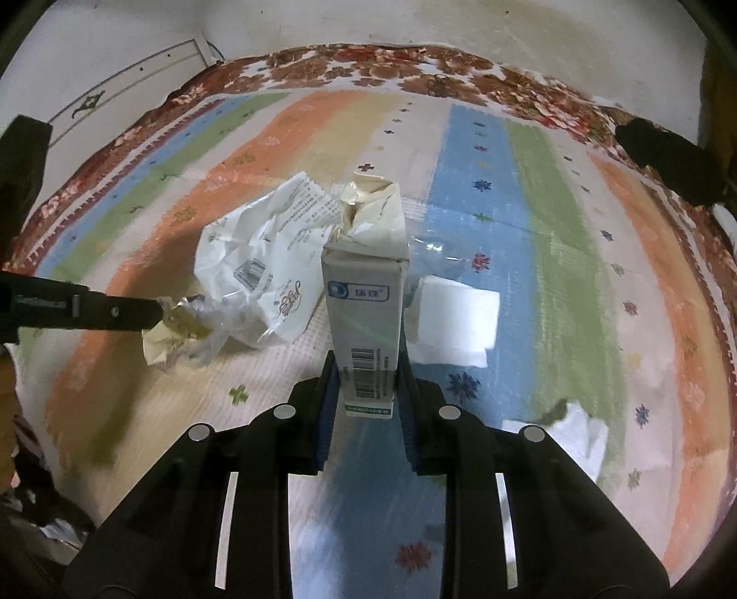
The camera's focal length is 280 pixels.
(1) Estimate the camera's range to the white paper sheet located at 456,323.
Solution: approximately 185 mm
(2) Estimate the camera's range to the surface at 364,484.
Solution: approximately 137 mm
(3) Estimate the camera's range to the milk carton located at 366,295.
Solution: approximately 84 mm
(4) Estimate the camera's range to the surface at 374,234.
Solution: approximately 83 mm
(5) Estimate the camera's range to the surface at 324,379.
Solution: approximately 100 mm
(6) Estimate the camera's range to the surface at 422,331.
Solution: approximately 183 mm
